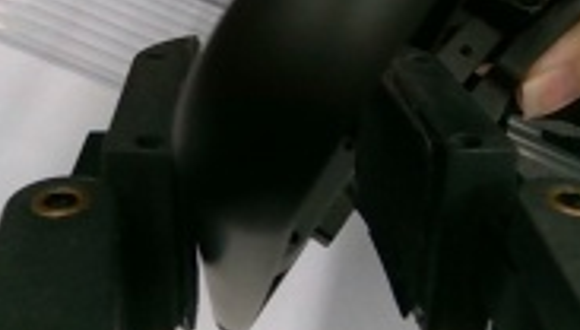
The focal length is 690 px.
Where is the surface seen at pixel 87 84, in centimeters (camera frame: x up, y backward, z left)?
(3.9, -31.9, 9.7)

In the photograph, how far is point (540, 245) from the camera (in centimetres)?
7.2

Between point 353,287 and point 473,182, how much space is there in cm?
23.1

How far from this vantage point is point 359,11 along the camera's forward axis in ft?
0.213

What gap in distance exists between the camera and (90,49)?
0.328 meters

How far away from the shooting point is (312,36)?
0.065 metres

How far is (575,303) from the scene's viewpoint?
0.064 meters

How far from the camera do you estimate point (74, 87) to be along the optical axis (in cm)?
31.5

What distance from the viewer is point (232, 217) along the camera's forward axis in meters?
0.079

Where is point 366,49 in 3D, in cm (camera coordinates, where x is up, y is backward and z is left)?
(1.1, -6.6, -0.7)

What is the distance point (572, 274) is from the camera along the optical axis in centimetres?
6.7

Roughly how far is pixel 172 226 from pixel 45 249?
1.7cm

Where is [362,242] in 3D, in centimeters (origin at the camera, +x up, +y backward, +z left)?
(-3.5, -32.3, -3.2)

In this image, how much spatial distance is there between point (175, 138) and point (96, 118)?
0.243m

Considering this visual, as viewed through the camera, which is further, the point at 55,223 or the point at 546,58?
the point at 546,58

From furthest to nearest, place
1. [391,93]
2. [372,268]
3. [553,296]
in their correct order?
[372,268] → [391,93] → [553,296]

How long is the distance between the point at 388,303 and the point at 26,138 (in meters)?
0.172

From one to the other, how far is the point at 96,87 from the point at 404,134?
0.835ft

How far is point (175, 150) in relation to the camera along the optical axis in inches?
3.07

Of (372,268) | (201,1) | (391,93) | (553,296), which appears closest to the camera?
(553,296)

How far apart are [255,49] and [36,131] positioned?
0.253 metres

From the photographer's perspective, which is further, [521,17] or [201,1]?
[201,1]
